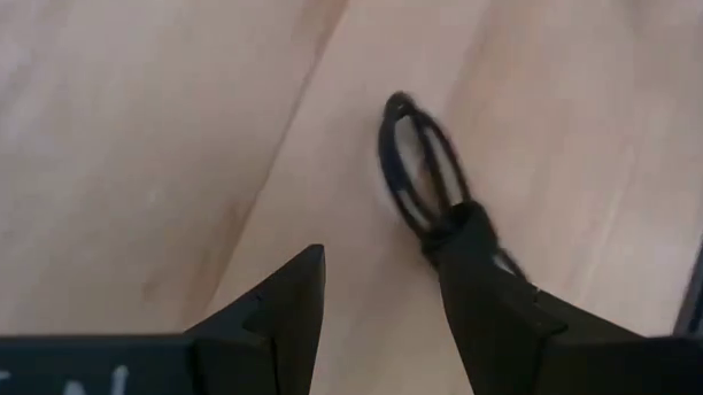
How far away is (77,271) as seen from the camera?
10.1 cm

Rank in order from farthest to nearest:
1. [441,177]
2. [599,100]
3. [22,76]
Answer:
[599,100] > [441,177] > [22,76]

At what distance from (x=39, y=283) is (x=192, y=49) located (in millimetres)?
76

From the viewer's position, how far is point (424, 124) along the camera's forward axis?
128 millimetres

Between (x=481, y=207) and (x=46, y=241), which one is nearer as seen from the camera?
(x=46, y=241)

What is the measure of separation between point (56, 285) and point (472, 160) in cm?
13.5

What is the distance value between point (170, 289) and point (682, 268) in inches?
8.66

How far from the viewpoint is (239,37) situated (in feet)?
0.366

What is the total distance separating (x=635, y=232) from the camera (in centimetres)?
16.4

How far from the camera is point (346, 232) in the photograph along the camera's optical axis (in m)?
0.124

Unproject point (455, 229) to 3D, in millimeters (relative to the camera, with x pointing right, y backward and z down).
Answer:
(35, -125, 11)

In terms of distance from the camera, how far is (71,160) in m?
0.100

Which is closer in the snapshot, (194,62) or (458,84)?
(194,62)

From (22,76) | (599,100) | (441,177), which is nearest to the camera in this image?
(22,76)

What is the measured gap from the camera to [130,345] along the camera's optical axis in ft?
0.114

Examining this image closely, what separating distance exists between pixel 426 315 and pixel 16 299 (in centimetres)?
12.2

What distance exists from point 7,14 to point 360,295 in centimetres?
12.5

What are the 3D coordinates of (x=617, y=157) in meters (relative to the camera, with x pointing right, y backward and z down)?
(0.115, -0.159, -0.017)

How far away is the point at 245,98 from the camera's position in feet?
0.369

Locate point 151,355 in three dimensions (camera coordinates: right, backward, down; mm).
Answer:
(-19, -35, 15)

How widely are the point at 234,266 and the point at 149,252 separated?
0.024 meters

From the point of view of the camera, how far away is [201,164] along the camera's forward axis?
110mm

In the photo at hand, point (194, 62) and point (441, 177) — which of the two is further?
point (441, 177)
